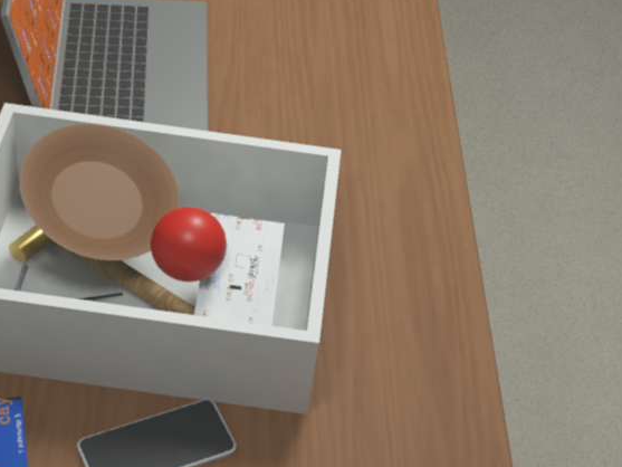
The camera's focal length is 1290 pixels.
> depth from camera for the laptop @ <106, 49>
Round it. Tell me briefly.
1.8 m.
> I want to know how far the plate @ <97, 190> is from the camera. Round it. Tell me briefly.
The depth is 1.5 m.
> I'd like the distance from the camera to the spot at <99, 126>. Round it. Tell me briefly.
The camera is 1.5 m from the spot at <99, 126>.
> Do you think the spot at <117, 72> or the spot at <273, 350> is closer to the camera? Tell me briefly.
It's the spot at <273, 350>.
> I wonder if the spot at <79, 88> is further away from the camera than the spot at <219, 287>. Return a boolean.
true
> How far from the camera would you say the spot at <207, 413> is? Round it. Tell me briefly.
1.4 m from the camera.
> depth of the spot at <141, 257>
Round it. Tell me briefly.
1.5 m, roughly.
